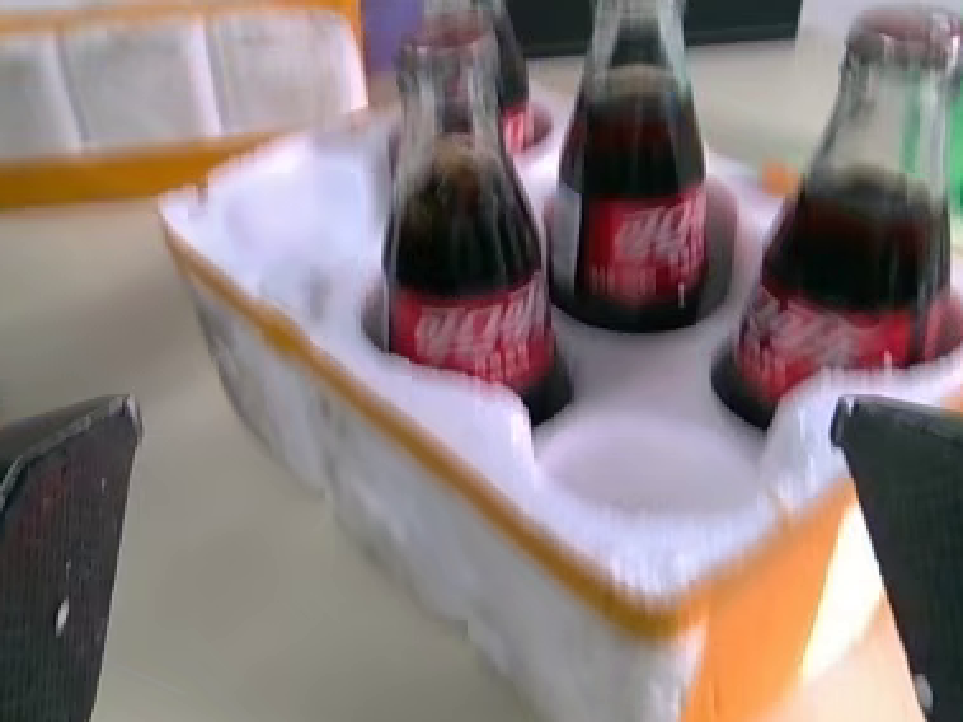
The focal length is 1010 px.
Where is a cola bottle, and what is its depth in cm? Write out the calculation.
Pixel: (466, 298)
Opposite edges: (384, 241), (530, 210)
Apparent size = sqrt((530 - 384)**2 + (241 - 210)**2) = 149 px
Real size ~ 4.2 cm
Distance = focal length * real size / apparent size = 1010 * 4.2 / 149 = 28.5 cm
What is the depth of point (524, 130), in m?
0.38
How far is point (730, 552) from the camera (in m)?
0.22
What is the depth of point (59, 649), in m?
0.08
